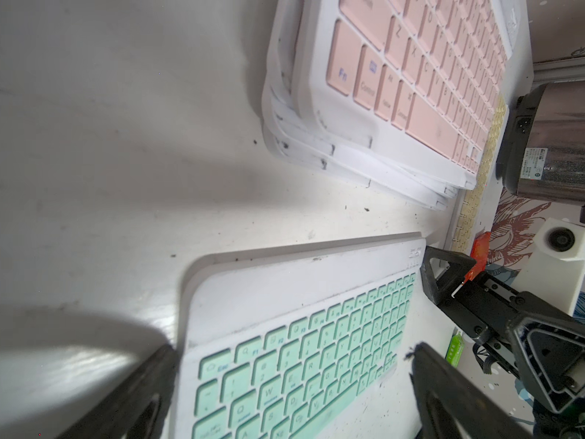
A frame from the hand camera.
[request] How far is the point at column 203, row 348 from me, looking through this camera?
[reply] 4.1 inches
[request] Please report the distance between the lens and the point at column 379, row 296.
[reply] 8.5 inches
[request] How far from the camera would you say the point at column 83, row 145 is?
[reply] 2.6 inches
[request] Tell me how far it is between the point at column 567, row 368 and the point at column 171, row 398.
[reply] 10.2 inches
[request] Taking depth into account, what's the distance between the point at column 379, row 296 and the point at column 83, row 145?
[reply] 8.5 inches
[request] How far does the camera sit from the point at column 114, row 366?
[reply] 3.3 inches
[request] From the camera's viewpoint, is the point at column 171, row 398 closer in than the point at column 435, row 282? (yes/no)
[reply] Yes
